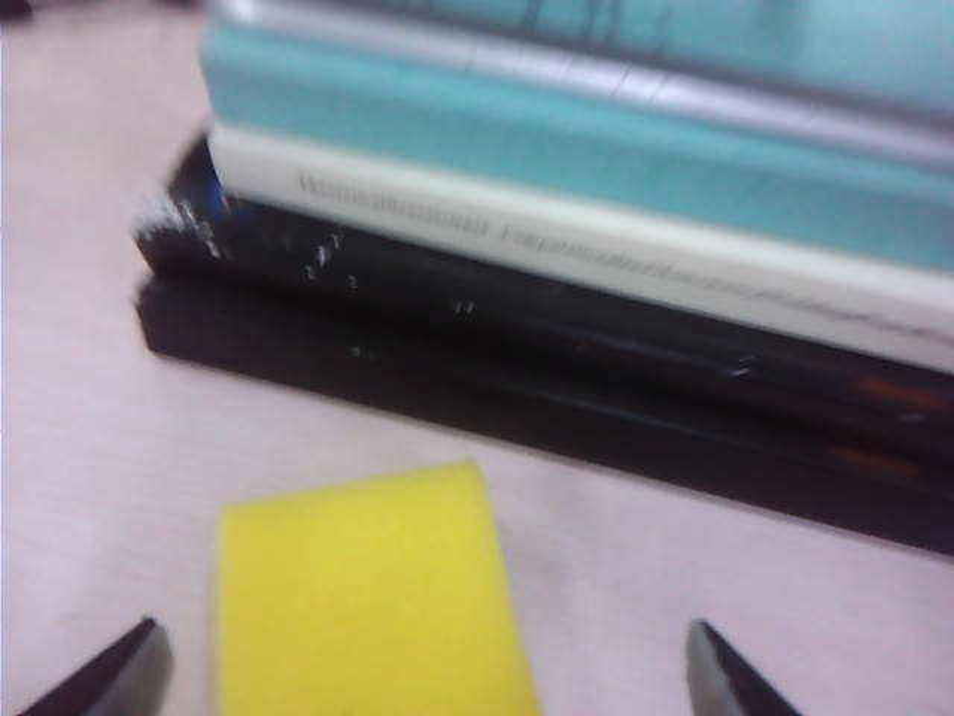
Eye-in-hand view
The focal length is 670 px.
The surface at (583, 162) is three inches above the tabletop.
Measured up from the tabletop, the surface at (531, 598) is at zero inches.
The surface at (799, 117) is four inches above the tabletop.
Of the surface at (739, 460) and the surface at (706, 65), the surface at (739, 460) is lower.
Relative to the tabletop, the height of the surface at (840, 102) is four inches.
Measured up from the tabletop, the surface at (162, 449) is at zero inches.
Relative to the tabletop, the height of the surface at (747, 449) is one inch.
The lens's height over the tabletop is eight inches.
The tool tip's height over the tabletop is four inches.
